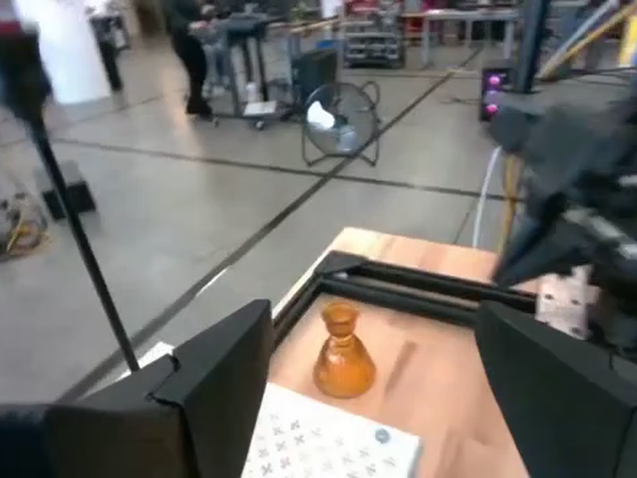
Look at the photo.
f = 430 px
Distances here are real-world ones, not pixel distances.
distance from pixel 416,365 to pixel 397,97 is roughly 4.5m
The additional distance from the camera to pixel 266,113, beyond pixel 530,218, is 3.9m.
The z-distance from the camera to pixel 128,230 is 2.6m.
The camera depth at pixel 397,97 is 4.6m.
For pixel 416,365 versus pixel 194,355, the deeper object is pixel 416,365.
